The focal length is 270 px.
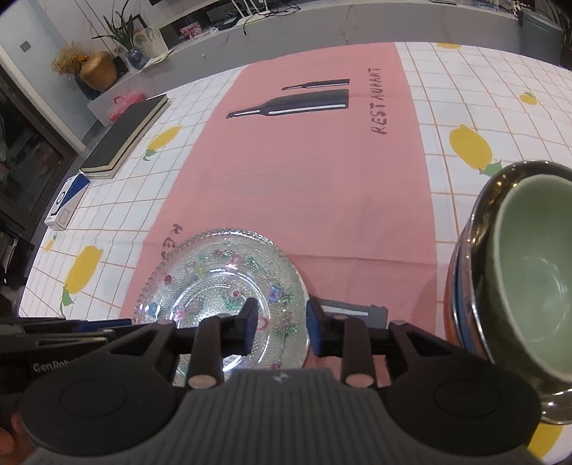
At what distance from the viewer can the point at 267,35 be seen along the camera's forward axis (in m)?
1.137

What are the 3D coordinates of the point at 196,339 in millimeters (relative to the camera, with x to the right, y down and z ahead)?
(-27, 31, 79)

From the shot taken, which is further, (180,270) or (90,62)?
(90,62)

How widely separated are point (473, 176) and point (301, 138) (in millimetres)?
188

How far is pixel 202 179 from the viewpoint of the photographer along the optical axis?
306mm

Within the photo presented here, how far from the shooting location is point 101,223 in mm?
348

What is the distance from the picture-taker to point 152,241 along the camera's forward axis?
283mm

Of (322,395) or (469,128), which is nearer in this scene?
(322,395)

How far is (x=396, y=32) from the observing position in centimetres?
96.0

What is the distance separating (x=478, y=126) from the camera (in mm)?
221

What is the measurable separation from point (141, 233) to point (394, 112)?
334 millimetres

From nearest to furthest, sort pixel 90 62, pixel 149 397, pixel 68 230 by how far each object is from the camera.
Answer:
pixel 149 397, pixel 68 230, pixel 90 62

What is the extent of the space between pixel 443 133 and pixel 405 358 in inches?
10.27

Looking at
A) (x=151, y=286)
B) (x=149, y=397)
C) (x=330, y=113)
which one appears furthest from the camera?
(x=330, y=113)

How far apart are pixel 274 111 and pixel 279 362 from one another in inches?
12.10

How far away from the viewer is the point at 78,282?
12.00 inches

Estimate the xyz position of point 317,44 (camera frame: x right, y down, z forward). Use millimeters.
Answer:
(190, -1048, 1143)

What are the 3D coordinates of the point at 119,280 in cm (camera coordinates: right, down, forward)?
(-19.2, 4.6, 27.3)

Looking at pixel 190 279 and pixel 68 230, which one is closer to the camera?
pixel 190 279

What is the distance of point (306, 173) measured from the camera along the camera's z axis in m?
0.258

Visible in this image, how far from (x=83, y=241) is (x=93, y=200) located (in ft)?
0.324

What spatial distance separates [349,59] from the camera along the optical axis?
1.185 feet

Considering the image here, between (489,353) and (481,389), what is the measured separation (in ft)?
0.112
